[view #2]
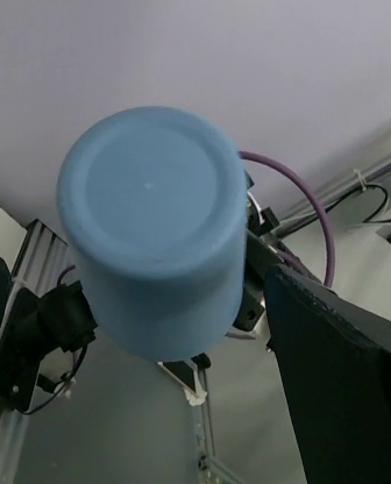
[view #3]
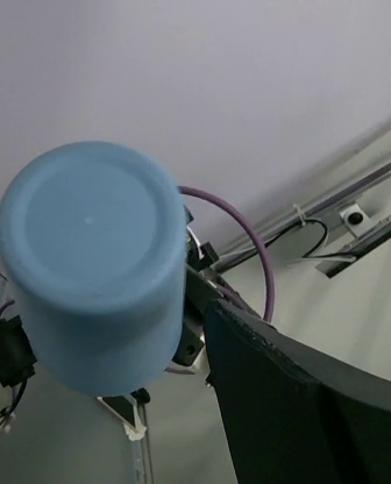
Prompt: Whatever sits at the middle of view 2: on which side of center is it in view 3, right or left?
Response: left

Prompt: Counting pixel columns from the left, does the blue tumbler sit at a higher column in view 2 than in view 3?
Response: yes

